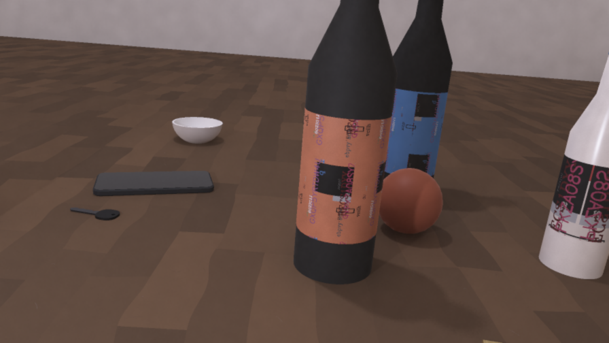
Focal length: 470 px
the key seen at [99, 214]/the bowl seen at [197, 133] farther from lens ... bowl
sensor-to-phone seen at [152, 183] distance (centimetres) ... 61
the ball seen at [410, 201] depth value (centimetres) ... 50
further back: pixel [131, 190] or pixel [452, 108] ... pixel [452, 108]
viewer distance to pixel [198, 113] (centimetres) ... 110
closer to camera (pixel [440, 131] vs pixel [187, 122]) ... pixel [440, 131]
